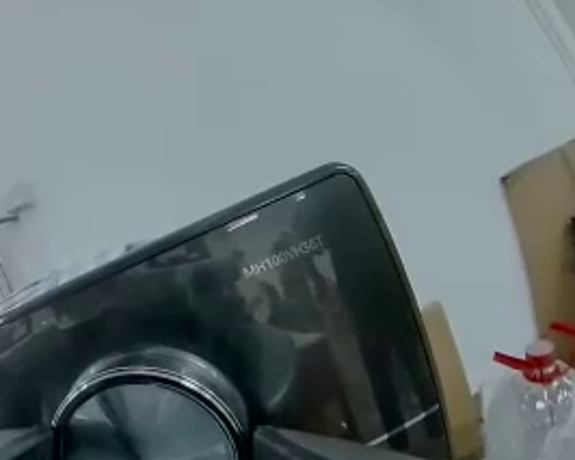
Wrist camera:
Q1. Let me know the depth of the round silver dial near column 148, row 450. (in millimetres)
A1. Depth: 74 mm.

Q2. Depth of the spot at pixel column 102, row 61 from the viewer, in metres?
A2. The camera is 0.791 m from the spot at pixel column 102, row 61.

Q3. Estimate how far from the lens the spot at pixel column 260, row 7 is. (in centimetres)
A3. The depth is 88.5 cm.

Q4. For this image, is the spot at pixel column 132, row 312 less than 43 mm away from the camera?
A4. no

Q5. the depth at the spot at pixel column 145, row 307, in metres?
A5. 0.092 m, roughly.

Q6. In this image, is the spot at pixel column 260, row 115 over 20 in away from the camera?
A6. yes

